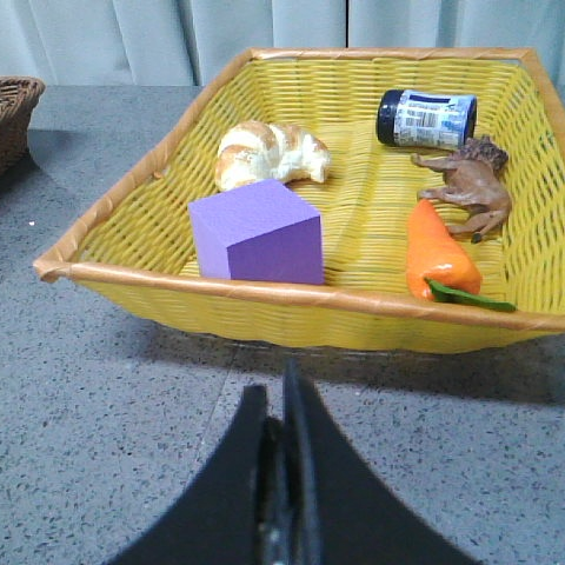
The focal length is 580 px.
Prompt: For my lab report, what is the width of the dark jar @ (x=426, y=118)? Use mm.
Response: 46 mm

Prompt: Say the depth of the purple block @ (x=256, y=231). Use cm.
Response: 31.8 cm

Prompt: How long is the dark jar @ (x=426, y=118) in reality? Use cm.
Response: 8.1 cm

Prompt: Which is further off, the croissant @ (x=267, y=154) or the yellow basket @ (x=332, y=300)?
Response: The croissant

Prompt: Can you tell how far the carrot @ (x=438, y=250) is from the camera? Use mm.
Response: 330 mm

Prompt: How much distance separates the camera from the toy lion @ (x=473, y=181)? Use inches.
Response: 16.7 in

